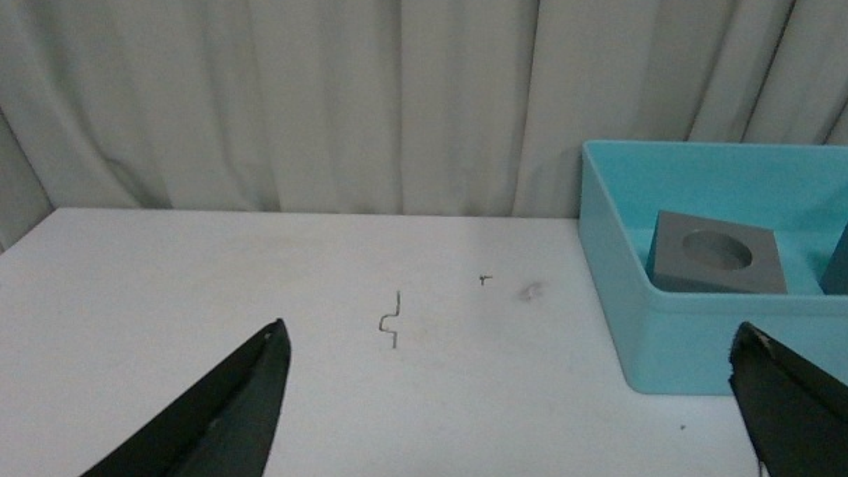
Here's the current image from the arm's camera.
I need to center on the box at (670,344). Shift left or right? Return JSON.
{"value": "right"}

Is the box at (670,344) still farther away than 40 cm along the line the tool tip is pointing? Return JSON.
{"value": false}

